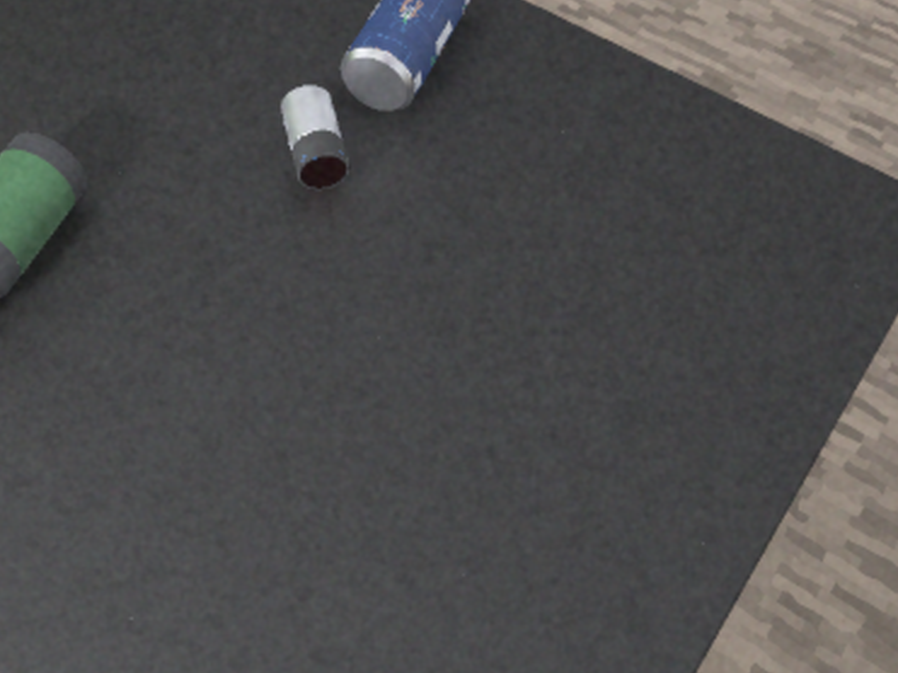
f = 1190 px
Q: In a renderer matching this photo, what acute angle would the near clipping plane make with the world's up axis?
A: about 56°
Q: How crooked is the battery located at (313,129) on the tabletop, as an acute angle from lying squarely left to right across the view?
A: about 76°
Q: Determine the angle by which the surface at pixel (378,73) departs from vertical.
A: about 1°
